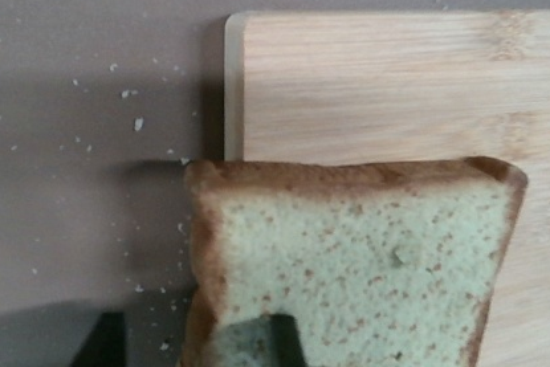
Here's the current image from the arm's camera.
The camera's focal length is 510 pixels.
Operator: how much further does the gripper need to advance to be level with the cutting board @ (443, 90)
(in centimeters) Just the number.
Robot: 1.7
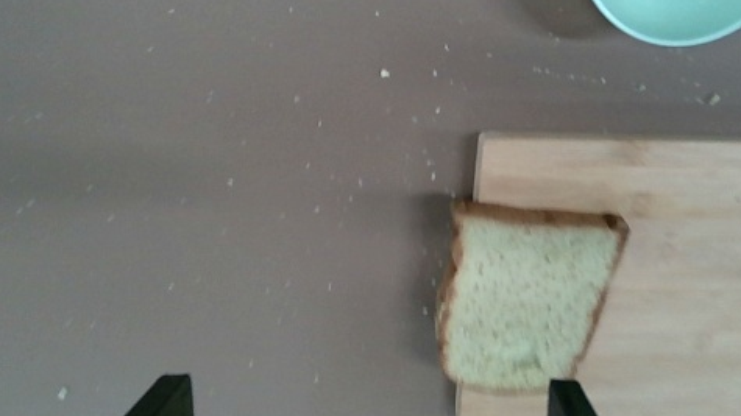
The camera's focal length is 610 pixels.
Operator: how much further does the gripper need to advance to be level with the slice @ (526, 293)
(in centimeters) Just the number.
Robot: 23.0
